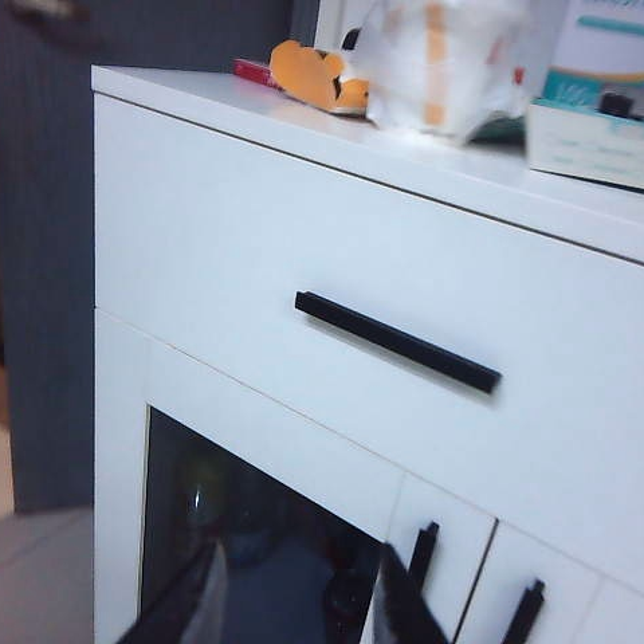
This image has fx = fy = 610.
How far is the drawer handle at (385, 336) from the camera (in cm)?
40.3
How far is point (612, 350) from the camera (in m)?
0.343
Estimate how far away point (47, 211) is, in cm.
114.0
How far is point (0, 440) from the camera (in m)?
1.715
